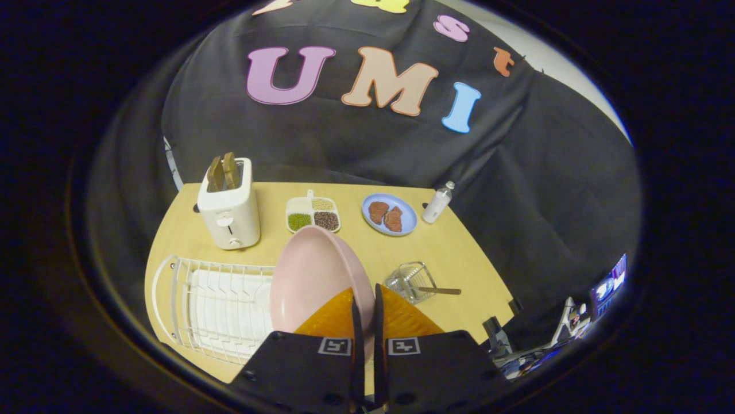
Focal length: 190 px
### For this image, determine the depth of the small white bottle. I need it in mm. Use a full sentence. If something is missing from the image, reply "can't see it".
The range from the camera to the small white bottle is 689 millimeters.

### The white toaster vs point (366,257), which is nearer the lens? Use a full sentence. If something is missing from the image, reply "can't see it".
In the comparison between the white toaster and point (366,257), the closer to the camera is the white toaster.

